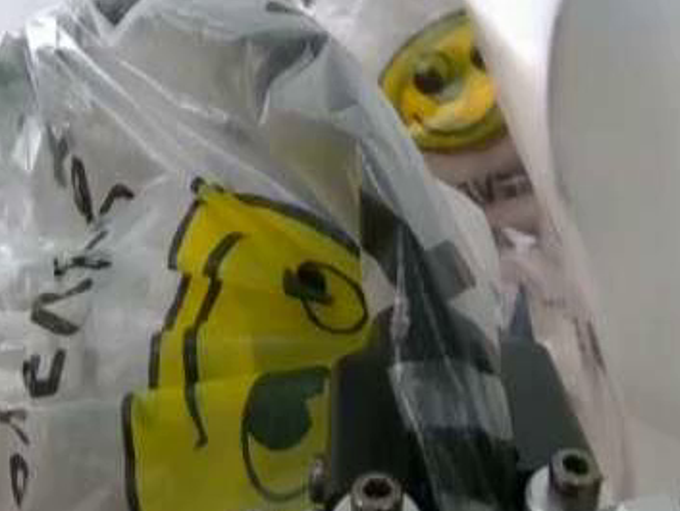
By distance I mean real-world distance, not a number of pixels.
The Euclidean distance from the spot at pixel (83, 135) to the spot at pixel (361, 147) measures 7 centimetres.
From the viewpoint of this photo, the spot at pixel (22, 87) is 17 centimetres away.
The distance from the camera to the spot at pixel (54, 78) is 16 centimetres.
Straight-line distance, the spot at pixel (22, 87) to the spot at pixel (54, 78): 1 centimetre.
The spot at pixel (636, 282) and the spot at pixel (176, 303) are 33 centimetres apart.
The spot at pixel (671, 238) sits 37 centimetres from the camera.
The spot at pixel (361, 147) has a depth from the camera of 14 centimetres.
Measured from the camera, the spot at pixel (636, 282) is 38 centimetres away.
